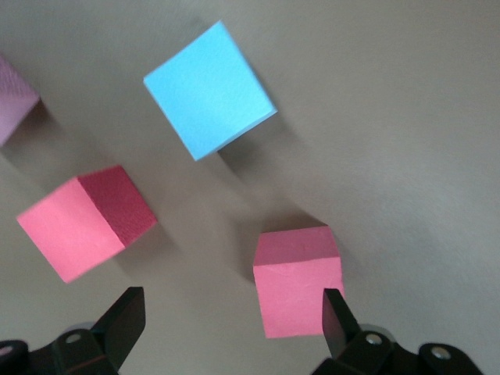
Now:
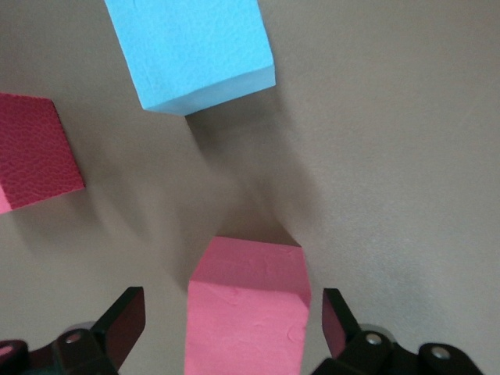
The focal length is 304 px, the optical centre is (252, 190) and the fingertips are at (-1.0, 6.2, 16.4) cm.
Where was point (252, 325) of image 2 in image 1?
[304, 287]
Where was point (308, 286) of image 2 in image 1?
[337, 252]
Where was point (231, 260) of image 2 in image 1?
[278, 246]
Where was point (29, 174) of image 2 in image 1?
[125, 221]
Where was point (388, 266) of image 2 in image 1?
[400, 223]
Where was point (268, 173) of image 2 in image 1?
[288, 177]
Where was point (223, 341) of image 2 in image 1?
[286, 303]
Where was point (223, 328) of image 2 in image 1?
[284, 294]
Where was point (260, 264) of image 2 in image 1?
[299, 244]
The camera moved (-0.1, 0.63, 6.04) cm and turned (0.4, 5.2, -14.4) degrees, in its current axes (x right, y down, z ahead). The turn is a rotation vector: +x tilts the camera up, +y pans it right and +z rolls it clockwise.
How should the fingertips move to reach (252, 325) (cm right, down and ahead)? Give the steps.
Match in image 1: (304, 287)
Lens distortion: small
Without the rotation = (304, 287) rotated by (-0.4, -5.2, 14.4) degrees = (251, 295)
Parallax in y = 295 − 325 = -30 px
Pixels from centre = 295 − 190 = 105 px
Depth = (focal length × move down − pixels from centre × move ahead) / parallax = (304 × 0.63 − 105 × 6.04) / (-30) = (191.52 − 634.2) / (-30) = -442.68 / (-30) = 14.8 cm
Right of the camera = (x − centre x) × depth / focal length = (252 − 252) × 14.8 / 304 = 0.0 cm
Down from the camera = (y − centre y) × depth / focal length = (325 − 190) × 14.8 / 304 = 6.6 cm
Offset = (right, down, depth) − fingertips = (0.0, 6.6, 14.8) − (-1.0, 6.2, 16.4) = (1.0, 0.4, -1.6) cm
Between the fingers? yes
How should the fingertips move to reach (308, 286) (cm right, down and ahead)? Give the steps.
Match in image 1: (337, 252)
Lens distortion: small
Without the rotation = (337, 252) rotated by (-0.4, -5.2, 14.4) degrees = (290, 269)
Parallax in x = 290 − 308 = -18 px
Pixels from centre = 290 − 252 = 38 px
Depth = (focal length × move right − pixels from centre × move ahead) / parallax = (304 × (-0.1) − 38 × 6.04) / (-18) = (-30.4 − 229.52) / (-18) = -259.92 / (-18) = 14.4 cm
Right of the camera = (x − centre x) × depth / focal length = (308 − 252) × 14.4 / 304 = 2.7 cm
Down from the camera = (y − centre y) × depth / focal length = (286 − 190) × 14.4 / 304 = 4.5 cm
Offset = (right, down, depth) − fingertips = (2.7, 4.5, 14.4) − (-1.0, 6.2, 16.4) = (3.7, -1.7, -2.0) cm
Between the fingers? maybe
